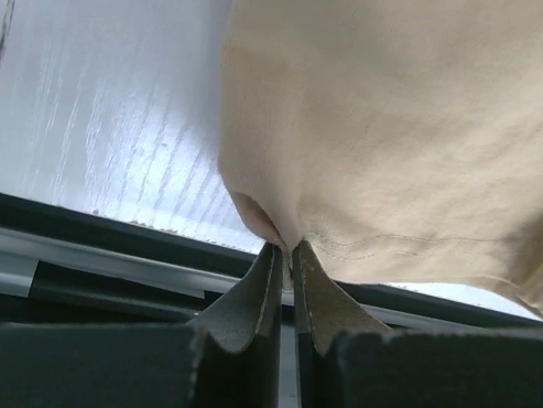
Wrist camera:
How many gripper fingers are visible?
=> Two gripper fingers.
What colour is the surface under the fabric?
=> The surface is white.
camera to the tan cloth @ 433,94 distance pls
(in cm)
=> 11.4 cm
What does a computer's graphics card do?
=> It processes and renders the images shown on the display.
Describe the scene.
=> A dark two-fingered gripper is pinching the edge of a tan cloth with visible stitching. The cloth lies over a shiny white surface with a wood-grain texture. Dark and silvery metallic bars run along the edge of the surface.
